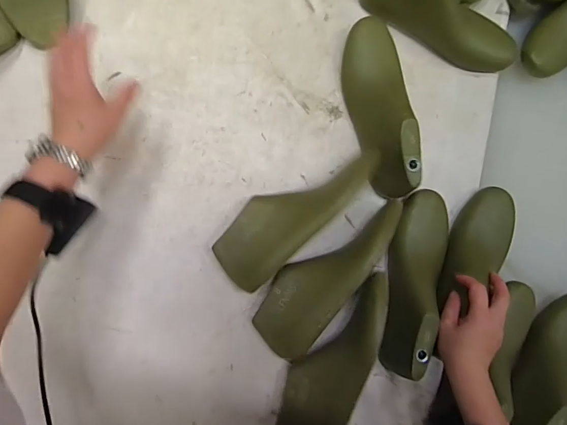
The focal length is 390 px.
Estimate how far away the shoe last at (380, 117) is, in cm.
52.5
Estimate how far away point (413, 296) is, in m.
0.48
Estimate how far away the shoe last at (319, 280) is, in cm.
51.1
